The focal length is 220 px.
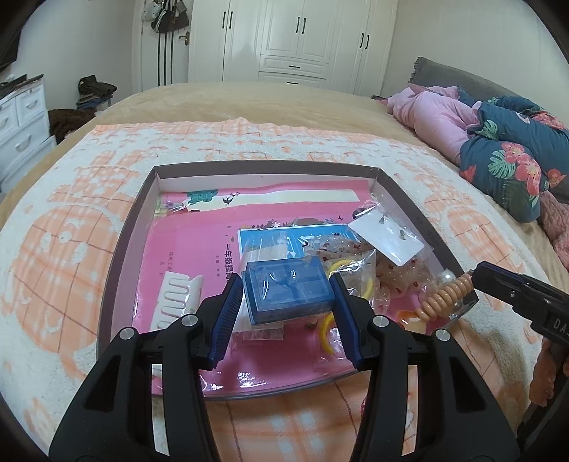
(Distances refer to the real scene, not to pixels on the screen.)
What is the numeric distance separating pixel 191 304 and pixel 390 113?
1.441 m

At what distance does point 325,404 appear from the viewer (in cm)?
10.8

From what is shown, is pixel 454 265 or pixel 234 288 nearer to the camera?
pixel 234 288

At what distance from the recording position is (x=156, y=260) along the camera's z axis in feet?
0.566

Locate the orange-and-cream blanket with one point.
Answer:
(64,256)

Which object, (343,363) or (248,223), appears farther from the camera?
(248,223)

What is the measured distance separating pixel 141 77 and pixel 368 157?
333.4 centimetres

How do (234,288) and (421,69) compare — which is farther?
(421,69)

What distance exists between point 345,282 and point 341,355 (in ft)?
0.179

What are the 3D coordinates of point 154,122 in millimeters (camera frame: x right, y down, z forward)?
(-336, -272, 452)

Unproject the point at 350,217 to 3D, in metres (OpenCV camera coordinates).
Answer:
(0.079, -0.011, 0.255)

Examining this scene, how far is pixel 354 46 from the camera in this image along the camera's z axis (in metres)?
1.859

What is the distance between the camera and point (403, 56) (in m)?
1.713

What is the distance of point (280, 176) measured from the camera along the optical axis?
26.7cm

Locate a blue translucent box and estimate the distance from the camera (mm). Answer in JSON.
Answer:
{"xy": [287, 290], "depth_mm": 101}

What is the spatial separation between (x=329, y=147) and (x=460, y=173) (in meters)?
0.490

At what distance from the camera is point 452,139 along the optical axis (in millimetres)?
555

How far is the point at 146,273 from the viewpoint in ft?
0.528

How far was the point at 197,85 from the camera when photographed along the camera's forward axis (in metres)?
1.037

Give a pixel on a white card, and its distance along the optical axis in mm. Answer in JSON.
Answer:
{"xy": [385, 236], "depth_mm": 172}
